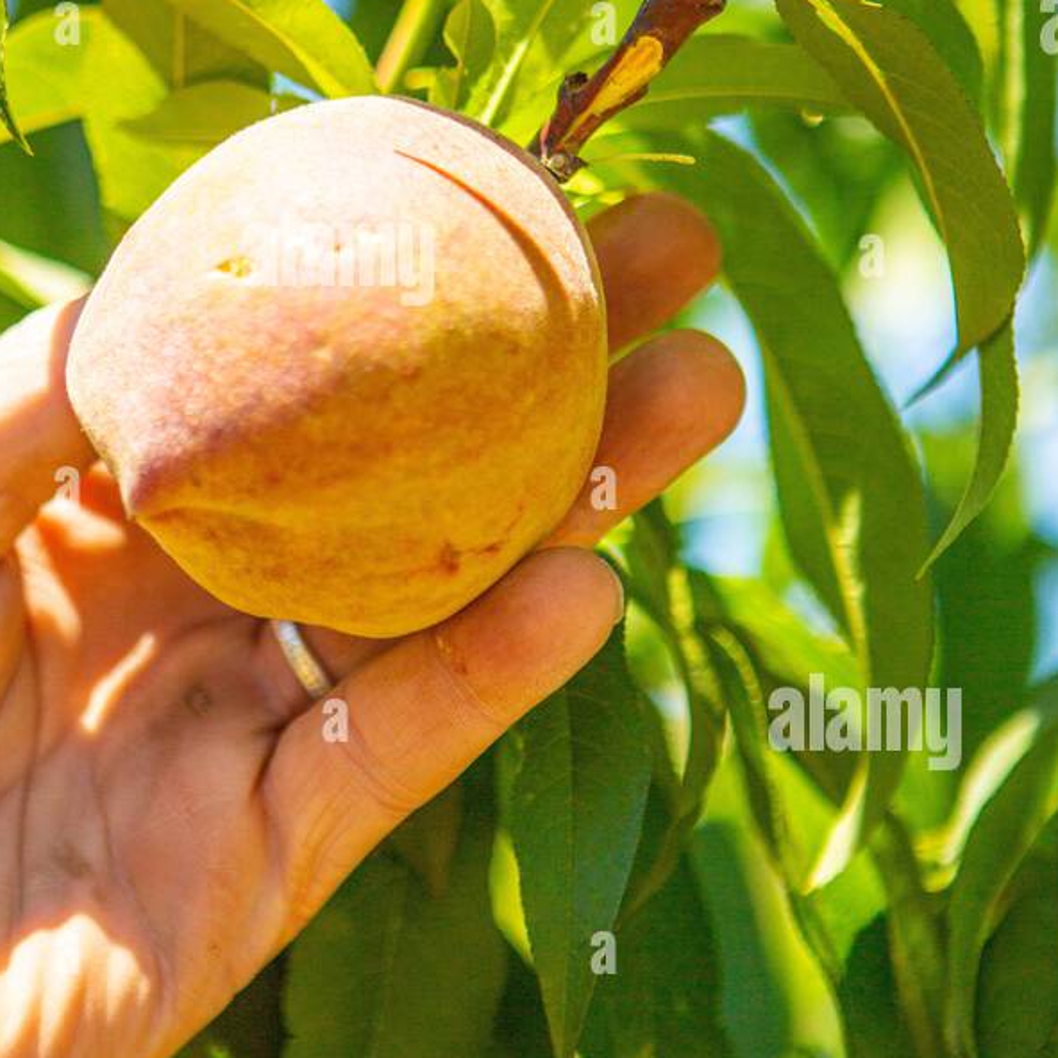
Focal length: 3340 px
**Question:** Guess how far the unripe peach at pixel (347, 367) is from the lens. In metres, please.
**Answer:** Around 0.43 m.

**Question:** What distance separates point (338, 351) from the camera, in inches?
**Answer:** Looks like 17 in.

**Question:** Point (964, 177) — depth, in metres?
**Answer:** 0.46 m, roughly.

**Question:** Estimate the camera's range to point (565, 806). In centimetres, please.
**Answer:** Roughly 48 cm.

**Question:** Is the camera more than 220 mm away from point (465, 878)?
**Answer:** Yes.

